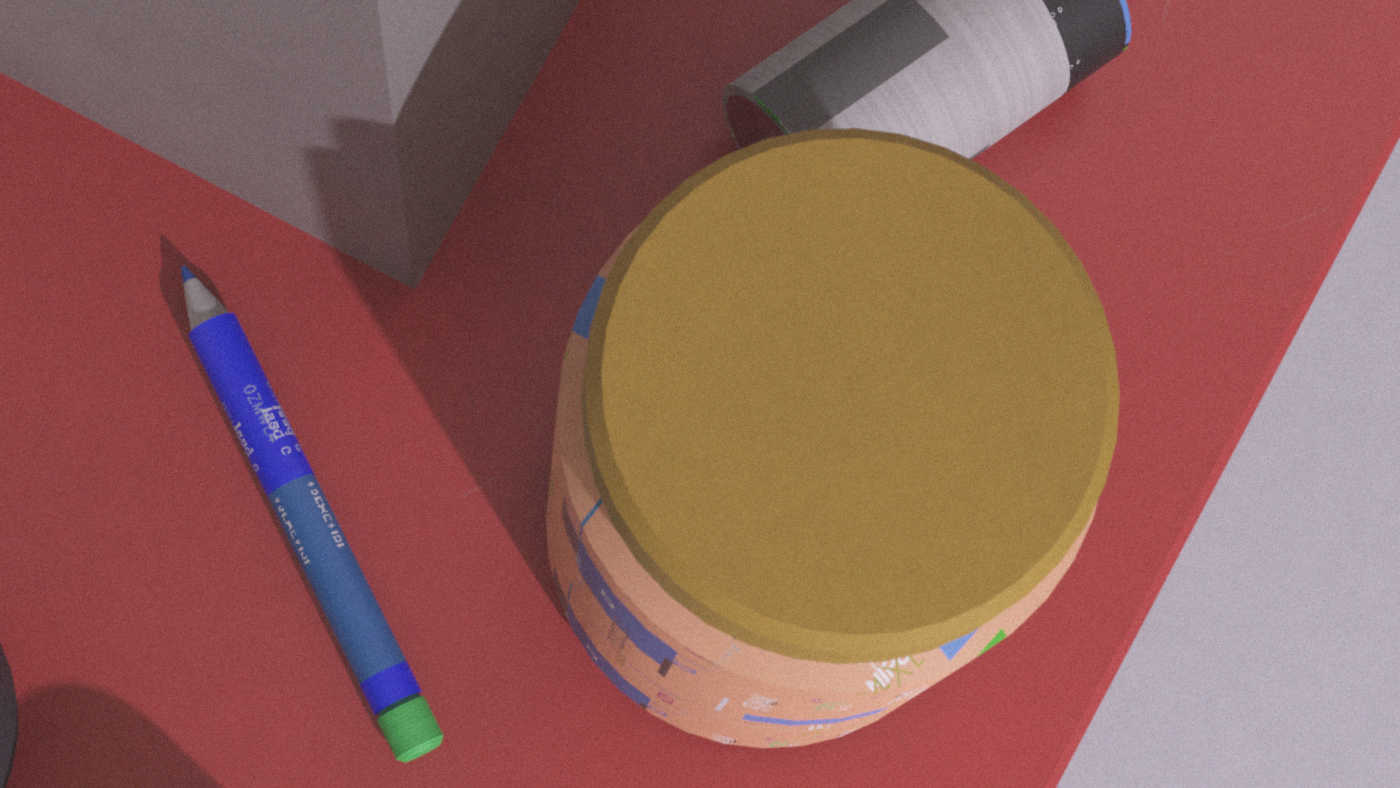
The depth gap between the jar at x=824, y=435 and the farther pen at x=310, y=525 is 9.6 cm.
From the viewpoint of this photo, pixel x=906, y=478 is 30.3 cm away.
Pixel x=295, y=487 and pixel x=909, y=497 differ in depth, and the closer of them is pixel x=909, y=497.
The straight-line distance between the jar at x=824, y=435 and the pen at x=310, y=525 is 12.4 cm.
From where the picture was taken, the battery at x=928, y=69 is about 39.9 cm away.
From the viewpoint of this photo, pixel x=264, y=769 is 39.9 cm away.
Of pixel x=920, y=610 and pixel x=1023, y=188, the camera is closer to pixel x=920, y=610.
